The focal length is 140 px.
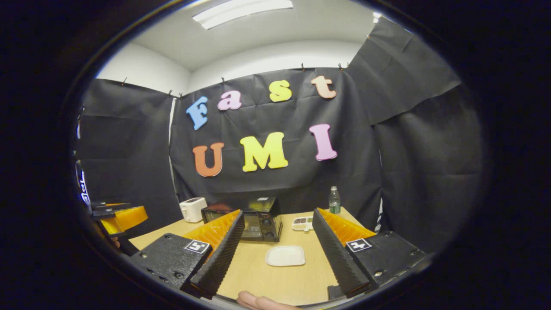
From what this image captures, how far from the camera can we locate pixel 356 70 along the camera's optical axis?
2.845 ft

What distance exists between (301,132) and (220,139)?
2.230ft

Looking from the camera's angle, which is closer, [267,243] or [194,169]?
[267,243]

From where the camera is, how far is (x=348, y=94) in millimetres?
1011

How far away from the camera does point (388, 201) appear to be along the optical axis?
0.746 m

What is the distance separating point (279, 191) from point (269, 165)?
9.45 inches

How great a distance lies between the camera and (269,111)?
1.097m

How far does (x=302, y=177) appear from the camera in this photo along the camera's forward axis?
1.000 metres

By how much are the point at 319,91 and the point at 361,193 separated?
3.409 ft

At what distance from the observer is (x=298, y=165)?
1.019 metres

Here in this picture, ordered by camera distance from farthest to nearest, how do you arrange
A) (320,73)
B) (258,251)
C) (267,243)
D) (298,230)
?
1. (320,73)
2. (298,230)
3. (267,243)
4. (258,251)

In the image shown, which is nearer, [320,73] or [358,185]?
[358,185]

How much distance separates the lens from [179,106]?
1143 millimetres

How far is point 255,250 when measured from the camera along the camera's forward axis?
18.42 inches

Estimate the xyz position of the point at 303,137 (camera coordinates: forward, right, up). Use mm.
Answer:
(1042, 211, 176)

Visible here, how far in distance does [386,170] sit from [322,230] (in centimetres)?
105.3

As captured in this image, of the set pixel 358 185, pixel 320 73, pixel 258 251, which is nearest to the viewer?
pixel 258 251

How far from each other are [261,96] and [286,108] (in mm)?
269

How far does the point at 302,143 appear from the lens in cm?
103.4

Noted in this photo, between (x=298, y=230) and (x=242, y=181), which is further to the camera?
(x=242, y=181)

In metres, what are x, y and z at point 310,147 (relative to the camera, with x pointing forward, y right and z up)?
(1.018, 0.259, 0.083)

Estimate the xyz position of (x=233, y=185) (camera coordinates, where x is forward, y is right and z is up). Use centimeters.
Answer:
(106.0, -34.6, -26.1)

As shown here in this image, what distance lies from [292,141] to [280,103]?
401 millimetres
